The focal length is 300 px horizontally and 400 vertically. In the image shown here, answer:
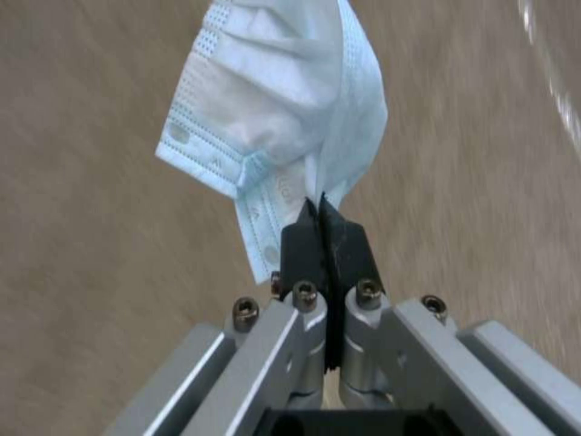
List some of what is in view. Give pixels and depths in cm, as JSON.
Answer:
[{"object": "pale-blue mask", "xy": [275, 130], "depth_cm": 13.1}]

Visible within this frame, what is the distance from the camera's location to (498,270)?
0.441 metres

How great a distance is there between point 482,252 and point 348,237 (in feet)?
1.393

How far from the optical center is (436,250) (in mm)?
420

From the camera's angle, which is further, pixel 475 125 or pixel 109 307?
pixel 475 125

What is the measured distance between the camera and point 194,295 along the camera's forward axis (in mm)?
316

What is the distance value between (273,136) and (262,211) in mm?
28

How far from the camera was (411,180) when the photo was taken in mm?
432

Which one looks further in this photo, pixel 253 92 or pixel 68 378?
pixel 68 378

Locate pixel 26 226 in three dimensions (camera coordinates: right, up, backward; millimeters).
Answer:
(-255, -5, -283)

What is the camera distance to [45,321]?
0.896ft

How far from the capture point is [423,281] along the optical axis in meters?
0.404

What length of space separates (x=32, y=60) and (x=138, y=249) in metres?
0.191

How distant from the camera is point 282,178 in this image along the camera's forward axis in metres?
0.140

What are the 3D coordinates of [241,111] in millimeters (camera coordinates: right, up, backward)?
(-22, 36, -130)

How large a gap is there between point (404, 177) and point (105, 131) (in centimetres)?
38.5

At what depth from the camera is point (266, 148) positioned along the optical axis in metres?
0.133

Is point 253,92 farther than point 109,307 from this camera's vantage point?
No
